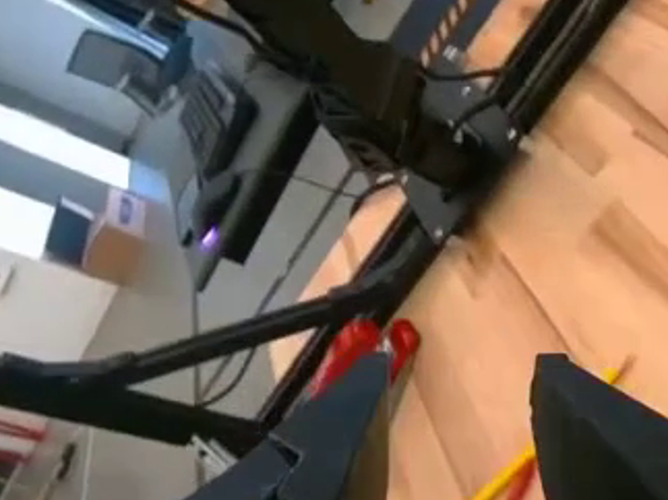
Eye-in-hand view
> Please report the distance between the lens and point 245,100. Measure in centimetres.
109.1 centimetres
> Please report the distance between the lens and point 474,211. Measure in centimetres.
60.0 centimetres
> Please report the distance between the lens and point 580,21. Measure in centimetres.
54.1 centimetres
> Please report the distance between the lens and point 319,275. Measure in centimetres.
82.9 centimetres
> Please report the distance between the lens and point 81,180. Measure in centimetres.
561.5 centimetres
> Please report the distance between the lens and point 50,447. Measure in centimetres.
540.2 centimetres
